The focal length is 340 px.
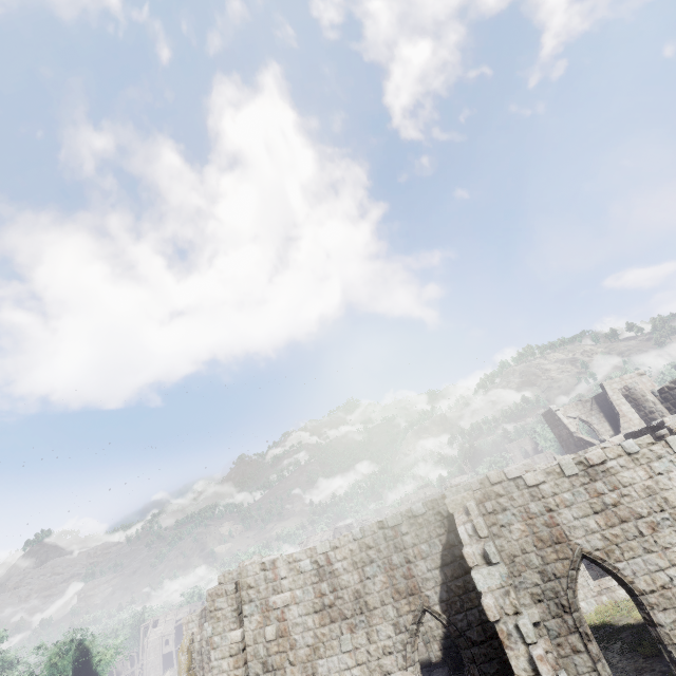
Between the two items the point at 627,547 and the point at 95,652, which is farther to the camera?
the point at 95,652

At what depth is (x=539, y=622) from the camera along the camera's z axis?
9820 millimetres

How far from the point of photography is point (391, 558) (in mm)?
12008

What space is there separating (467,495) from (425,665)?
14.7 metres

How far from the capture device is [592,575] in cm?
2106

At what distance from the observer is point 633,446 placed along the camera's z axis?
10.9 m

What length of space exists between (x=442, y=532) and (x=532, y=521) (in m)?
2.95

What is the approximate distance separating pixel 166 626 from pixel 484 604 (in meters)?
88.6

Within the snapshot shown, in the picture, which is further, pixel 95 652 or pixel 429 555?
pixel 95 652

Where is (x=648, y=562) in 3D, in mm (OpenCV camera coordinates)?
(9007, 6521, 9820)

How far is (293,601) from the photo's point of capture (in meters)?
12.5

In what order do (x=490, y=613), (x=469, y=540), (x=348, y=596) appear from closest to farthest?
(x=490, y=613)
(x=469, y=540)
(x=348, y=596)

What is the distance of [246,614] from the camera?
41.8ft

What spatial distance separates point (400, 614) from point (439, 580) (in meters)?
1.73

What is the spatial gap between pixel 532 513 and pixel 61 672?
124ft

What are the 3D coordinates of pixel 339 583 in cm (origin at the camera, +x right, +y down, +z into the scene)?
(6, 889, 1224)

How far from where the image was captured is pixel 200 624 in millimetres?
22188

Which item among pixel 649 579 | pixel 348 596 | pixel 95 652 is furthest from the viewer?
pixel 95 652

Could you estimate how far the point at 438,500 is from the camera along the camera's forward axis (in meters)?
12.3

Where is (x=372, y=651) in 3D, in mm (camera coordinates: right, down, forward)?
(1131, 10322, 11141)

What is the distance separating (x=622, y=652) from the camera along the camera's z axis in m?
12.7

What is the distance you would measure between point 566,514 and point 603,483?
5.16 feet

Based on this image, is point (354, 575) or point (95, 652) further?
point (95, 652)
